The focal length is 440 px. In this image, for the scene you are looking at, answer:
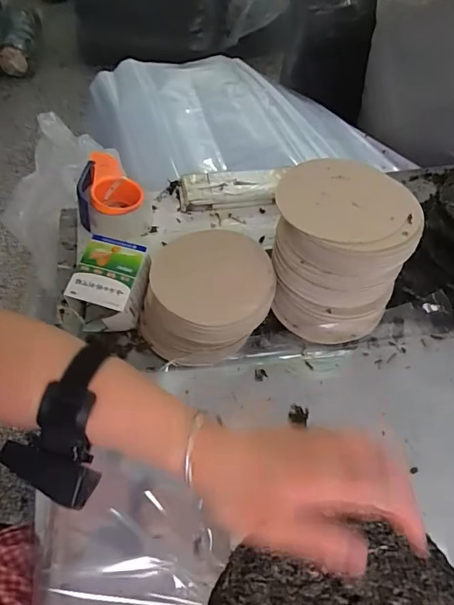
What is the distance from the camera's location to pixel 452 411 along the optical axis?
53.4cm

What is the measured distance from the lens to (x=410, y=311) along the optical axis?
2.004ft

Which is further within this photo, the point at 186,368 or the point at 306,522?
the point at 186,368

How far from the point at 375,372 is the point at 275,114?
28.01 inches

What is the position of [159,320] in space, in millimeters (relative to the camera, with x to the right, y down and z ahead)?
(-86, 23, 559)

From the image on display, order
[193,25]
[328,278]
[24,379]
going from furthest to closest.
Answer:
[193,25]
[328,278]
[24,379]

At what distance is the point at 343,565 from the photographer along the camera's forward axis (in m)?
0.26

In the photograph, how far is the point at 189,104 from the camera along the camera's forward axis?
1077mm

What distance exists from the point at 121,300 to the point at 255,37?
2.14m

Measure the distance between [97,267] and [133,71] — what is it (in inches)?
31.72

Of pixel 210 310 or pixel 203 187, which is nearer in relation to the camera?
pixel 210 310

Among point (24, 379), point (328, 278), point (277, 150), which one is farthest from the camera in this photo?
point (277, 150)

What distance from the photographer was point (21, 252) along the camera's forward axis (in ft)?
4.94

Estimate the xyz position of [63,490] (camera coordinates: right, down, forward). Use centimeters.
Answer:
(-11.7, 13.3, 31.1)

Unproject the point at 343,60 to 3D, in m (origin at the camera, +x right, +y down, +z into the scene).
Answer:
(0.337, -0.700, 1.265)

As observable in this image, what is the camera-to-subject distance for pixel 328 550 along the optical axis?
0.26 metres

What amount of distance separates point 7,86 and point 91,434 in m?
2.21

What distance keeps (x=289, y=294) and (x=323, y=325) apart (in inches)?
2.43

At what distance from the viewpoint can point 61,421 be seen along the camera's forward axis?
1.041ft

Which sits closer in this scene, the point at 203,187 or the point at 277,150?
the point at 203,187

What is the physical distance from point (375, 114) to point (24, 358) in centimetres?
114.0

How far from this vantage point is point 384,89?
3.544 feet

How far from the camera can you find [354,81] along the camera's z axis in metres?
1.31
